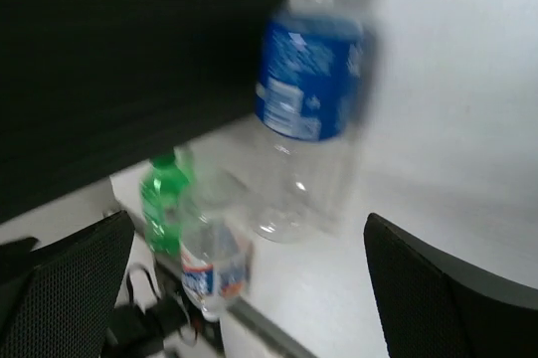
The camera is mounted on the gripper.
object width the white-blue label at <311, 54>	6.0 centimeters
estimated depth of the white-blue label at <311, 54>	21.7 centimeters
